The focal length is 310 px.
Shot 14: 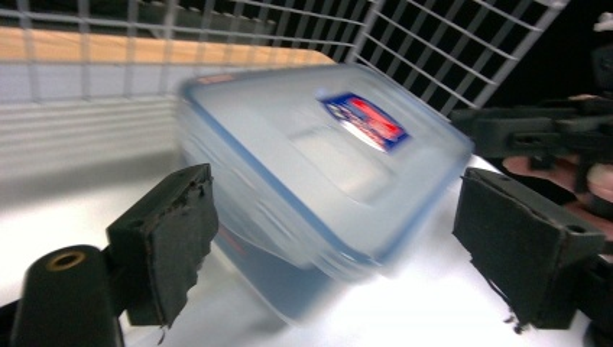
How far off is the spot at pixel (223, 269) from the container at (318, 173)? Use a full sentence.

As the crow flies, the container at (318, 173) to the spot at pixel (223, 269) is 0.074 m.

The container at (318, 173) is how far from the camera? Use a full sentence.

The distance between the camera and the container at (318, 173) comes out to 0.137 m.

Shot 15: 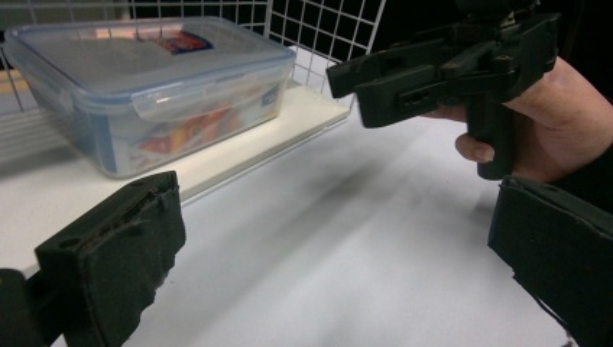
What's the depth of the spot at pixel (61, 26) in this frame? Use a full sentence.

Seen from the camera, the spot at pixel (61, 26) lies at a depth of 0.233 m.

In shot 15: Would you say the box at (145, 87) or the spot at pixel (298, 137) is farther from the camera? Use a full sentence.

Between the box at (145, 87) and the spot at pixel (298, 137), the object deeper in the scene is the spot at pixel (298, 137).

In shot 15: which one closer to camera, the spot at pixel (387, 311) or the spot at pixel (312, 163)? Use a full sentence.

In the comparison between the spot at pixel (387, 311) and the spot at pixel (312, 163), the closer to the camera is the spot at pixel (387, 311).

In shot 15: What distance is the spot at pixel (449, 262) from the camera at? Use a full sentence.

The distance between the lens and the spot at pixel (449, 262) is 0.244 m.

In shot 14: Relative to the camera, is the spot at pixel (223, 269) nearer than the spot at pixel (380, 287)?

Yes.

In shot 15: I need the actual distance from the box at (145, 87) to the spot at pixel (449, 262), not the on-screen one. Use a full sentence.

The real-world distance between the box at (145, 87) and the spot at pixel (449, 262) is approximately 0.249 m.

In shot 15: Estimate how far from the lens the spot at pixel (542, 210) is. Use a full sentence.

The distance between the lens and the spot at pixel (542, 210) is 0.074 m.

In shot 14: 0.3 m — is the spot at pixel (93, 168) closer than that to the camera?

Yes.

